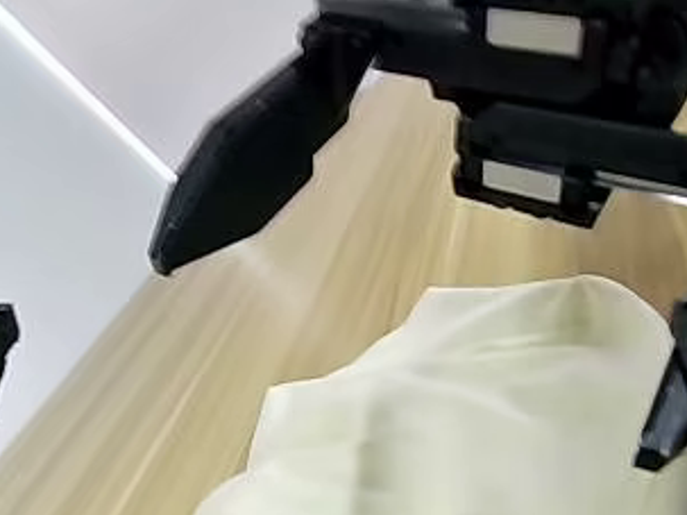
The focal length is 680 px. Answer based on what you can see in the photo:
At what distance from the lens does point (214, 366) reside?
1.678ft

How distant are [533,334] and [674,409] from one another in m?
0.147

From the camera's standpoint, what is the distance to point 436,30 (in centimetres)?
17.1

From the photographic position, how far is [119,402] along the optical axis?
2.014 ft

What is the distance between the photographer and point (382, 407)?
28.3 cm

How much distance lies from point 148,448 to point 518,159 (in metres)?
0.388

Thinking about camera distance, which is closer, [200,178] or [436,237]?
[200,178]

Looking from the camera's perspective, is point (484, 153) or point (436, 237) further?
point (436, 237)

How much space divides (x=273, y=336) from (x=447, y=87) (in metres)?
0.317

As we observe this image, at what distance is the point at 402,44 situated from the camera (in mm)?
179

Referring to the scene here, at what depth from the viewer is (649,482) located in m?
0.187

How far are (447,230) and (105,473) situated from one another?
1.007 feet

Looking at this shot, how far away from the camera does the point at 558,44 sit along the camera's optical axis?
15.5 centimetres

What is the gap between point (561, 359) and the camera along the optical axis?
24.1 centimetres

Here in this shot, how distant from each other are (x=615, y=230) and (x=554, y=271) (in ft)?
0.099

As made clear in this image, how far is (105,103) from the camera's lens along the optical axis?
3.573ft

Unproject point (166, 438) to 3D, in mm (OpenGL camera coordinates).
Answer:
(-122, -125, -473)

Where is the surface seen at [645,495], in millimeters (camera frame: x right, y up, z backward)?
(79, -62, -185)

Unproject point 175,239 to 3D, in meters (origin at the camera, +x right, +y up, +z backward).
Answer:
(-0.040, 0.004, -0.162)

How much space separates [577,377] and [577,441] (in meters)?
0.025
